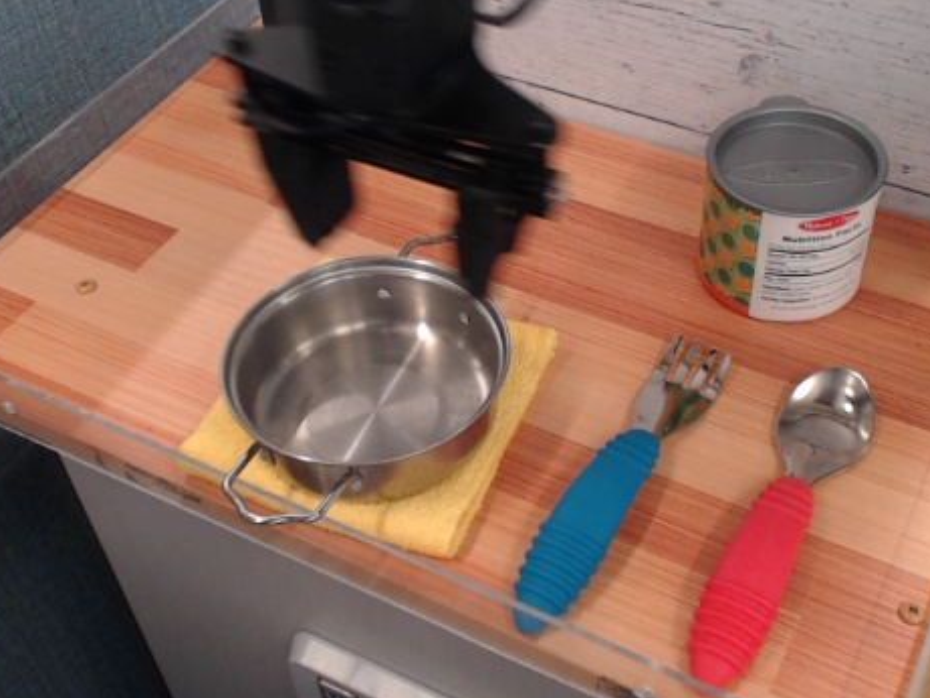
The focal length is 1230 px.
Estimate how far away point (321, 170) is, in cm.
37.8
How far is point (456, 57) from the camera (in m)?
0.343
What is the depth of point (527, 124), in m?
0.324
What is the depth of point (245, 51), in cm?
34.9
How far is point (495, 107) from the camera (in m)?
0.328
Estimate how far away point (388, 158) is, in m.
0.354
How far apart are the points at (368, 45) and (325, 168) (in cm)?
7.3
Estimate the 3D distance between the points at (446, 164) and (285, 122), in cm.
5.0
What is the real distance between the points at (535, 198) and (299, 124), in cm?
7.4
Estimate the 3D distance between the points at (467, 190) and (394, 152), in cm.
3.0
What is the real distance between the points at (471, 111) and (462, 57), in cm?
2.3
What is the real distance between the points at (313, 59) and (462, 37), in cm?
4.4
